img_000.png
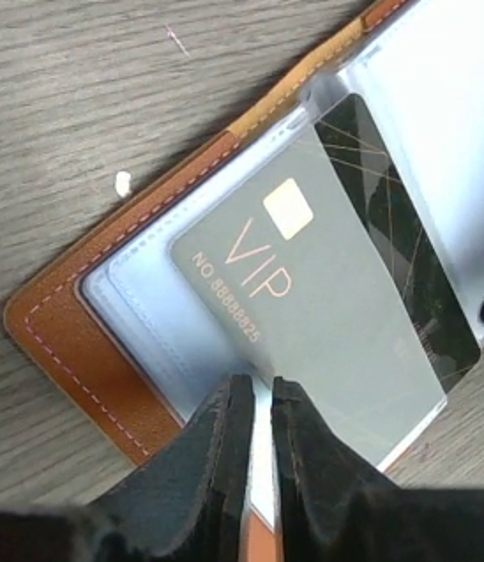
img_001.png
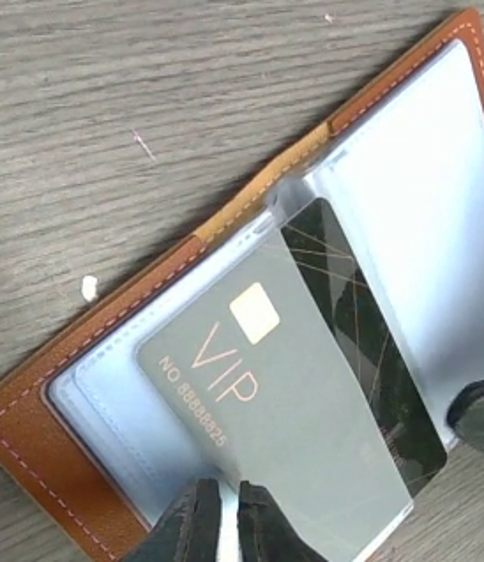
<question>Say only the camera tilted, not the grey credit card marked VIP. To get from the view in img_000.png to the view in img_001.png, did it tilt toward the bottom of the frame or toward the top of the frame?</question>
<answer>toward the top of the frame</answer>
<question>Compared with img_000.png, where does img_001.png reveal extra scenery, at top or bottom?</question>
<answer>top</answer>
